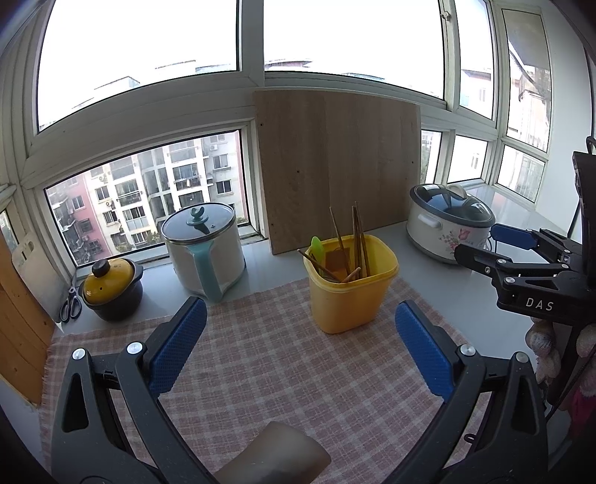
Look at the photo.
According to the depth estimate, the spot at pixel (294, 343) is 0.374 m from the camera.
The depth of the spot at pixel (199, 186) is 0.575 m.
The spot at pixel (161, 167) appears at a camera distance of 0.501 m.
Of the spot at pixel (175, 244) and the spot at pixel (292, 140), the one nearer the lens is the spot at pixel (175, 244).
